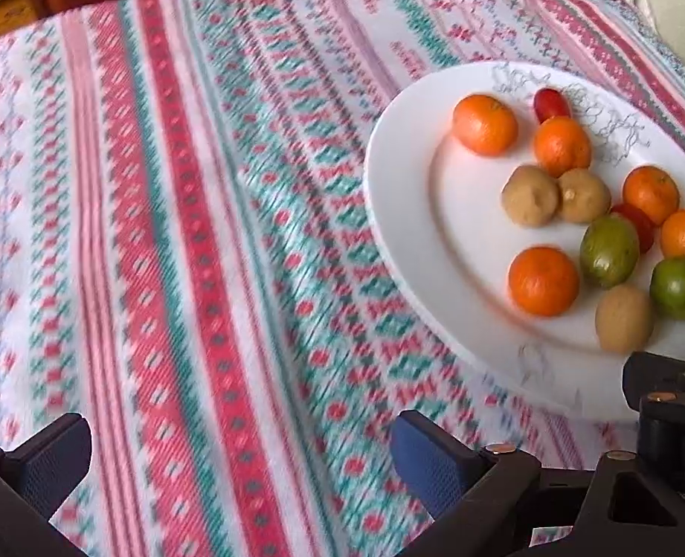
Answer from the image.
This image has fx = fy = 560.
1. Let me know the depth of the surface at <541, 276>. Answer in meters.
0.208m
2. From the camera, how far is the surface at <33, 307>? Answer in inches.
8.2in
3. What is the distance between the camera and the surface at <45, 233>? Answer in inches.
9.1in
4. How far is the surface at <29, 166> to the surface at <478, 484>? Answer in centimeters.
26.3cm
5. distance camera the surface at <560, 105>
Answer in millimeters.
271mm
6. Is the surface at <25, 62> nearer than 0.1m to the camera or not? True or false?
false
